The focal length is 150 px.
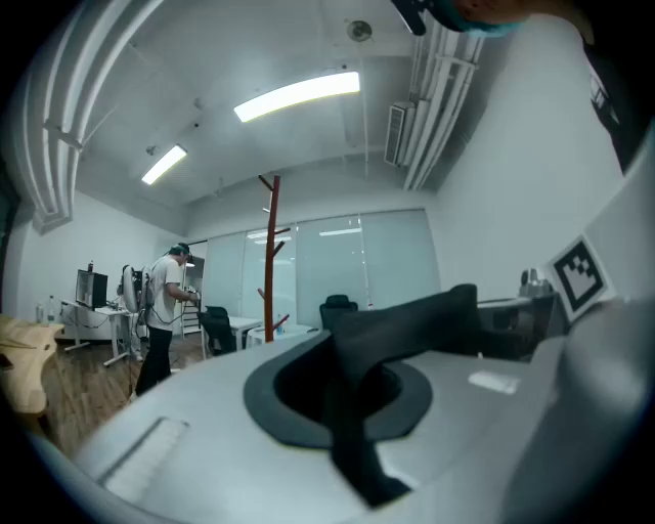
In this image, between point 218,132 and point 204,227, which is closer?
point 218,132

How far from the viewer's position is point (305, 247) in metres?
2.542

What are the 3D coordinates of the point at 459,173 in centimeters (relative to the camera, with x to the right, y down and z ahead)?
(191.1, -123.3, 169.5)

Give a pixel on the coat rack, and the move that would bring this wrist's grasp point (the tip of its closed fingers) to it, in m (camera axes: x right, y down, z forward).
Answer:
(271, 256), offset (-0.237, -0.058, 0.494)

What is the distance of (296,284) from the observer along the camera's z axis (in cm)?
241.2

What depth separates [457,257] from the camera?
1.927 meters

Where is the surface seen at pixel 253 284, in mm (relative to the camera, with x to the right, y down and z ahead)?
(-1319, 466, 2541)

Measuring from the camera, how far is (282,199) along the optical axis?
9.366 feet

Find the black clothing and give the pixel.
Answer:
[409,317]

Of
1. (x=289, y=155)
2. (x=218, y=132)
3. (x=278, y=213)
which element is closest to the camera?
(x=218, y=132)

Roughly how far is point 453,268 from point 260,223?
3468 millimetres

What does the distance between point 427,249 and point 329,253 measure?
1584mm

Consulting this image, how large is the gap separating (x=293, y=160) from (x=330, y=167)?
77.4cm

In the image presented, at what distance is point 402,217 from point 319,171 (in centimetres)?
182.8

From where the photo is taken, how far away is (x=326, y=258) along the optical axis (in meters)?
2.435

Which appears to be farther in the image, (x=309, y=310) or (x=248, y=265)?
(x=248, y=265)

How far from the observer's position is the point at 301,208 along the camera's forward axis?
2.733m

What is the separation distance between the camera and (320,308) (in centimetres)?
208.5

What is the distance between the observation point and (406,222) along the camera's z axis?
7.786ft
